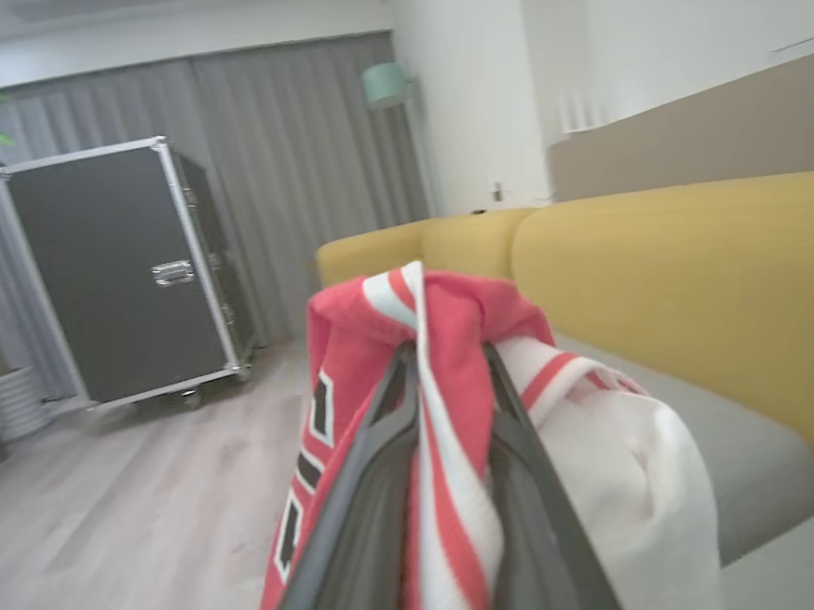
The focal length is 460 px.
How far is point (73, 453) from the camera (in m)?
2.075
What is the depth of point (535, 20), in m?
1.688
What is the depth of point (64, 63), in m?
2.783
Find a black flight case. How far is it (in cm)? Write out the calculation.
Pixel: (127, 271)
Opposite edges: (87, 150), (168, 394)
Size in the image = √((168 − 87)² + (394 − 150)²) = 257 px
Physical size ≈ 118.6 cm
Distance = focal length × physical size ÷ size in the image = 460 × 118.6 ÷ 257 = 212.3 cm
